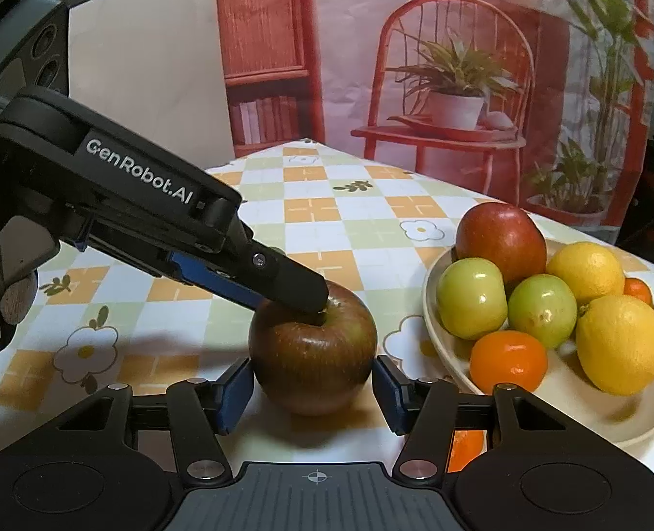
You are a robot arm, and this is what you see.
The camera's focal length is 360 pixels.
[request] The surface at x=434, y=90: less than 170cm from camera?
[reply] yes
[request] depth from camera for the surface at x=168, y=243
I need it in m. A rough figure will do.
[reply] approximately 0.11m
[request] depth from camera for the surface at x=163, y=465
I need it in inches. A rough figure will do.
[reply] approximately 5in
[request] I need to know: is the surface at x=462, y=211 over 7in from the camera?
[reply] yes
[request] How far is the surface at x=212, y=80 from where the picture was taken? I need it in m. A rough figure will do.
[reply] approximately 0.98m
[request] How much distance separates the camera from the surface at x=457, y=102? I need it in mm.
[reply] approximately 762mm
